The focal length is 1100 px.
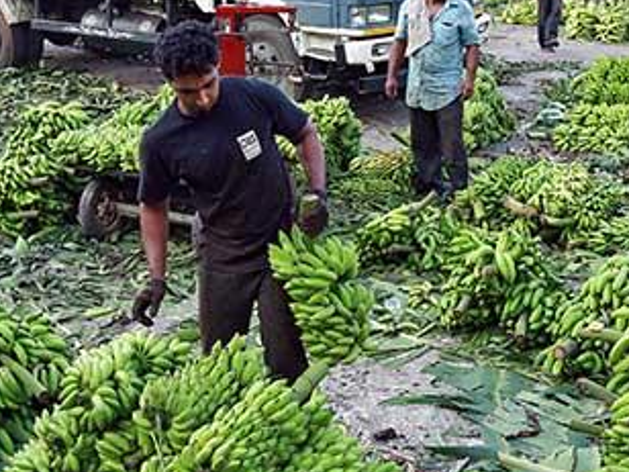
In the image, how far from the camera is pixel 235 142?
473 centimetres

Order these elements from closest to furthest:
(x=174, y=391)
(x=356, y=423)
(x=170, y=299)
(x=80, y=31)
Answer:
1. (x=174, y=391)
2. (x=356, y=423)
3. (x=170, y=299)
4. (x=80, y=31)

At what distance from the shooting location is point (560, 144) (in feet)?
35.3

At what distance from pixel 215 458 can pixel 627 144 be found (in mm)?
7790

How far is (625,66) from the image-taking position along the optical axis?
37.1ft

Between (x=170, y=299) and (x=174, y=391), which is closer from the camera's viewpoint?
(x=174, y=391)

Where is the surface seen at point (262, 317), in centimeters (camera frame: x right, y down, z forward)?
(-24, 38, 512)

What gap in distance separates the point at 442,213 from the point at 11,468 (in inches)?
178

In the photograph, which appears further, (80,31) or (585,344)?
(80,31)

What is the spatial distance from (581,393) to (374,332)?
4.68 ft

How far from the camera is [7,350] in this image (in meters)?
5.10

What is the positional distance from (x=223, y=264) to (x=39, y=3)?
1095 cm

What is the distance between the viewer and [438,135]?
29.0 feet

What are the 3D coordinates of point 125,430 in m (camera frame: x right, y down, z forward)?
(-0.70, 0.72, 4.01)

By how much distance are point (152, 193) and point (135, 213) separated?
350 centimetres

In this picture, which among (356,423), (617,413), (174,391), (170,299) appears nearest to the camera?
(174,391)

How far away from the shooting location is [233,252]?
497 cm

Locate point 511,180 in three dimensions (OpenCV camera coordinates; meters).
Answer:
(1.46, -0.41, 8.20)

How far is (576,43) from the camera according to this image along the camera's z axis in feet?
58.4

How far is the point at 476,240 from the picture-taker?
682cm

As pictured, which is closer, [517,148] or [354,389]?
[354,389]

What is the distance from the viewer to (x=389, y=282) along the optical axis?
7638 mm

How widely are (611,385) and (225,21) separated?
24.0 feet
